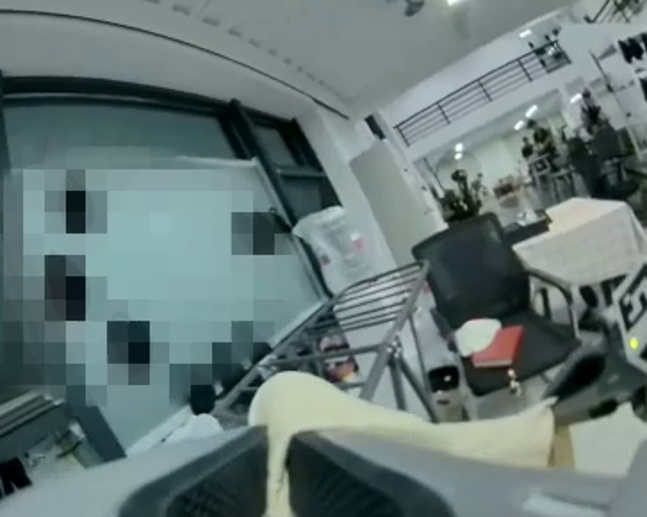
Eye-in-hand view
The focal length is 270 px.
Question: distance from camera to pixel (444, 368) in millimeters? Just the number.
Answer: 1472

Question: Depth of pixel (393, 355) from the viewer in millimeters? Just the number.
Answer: 553

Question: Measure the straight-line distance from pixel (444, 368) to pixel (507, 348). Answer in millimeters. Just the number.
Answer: 561

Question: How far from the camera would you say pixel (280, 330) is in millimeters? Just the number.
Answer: 1535

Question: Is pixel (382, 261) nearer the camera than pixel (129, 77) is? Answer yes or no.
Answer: No

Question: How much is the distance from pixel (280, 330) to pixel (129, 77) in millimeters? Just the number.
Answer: 1796

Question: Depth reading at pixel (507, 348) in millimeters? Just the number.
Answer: 984

